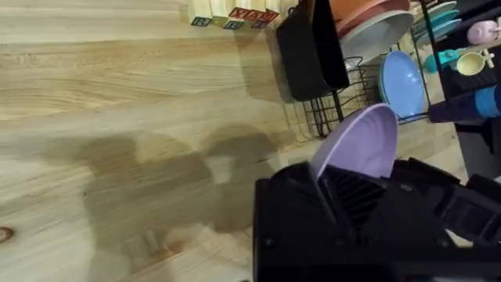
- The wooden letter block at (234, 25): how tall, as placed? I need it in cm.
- approximately 2.4 centimeters
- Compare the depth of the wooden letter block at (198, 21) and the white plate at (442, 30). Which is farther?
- the white plate
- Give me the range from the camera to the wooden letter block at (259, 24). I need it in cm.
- approximately 53.0 centimeters
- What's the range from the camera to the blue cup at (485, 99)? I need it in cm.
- approximately 46.8 centimeters
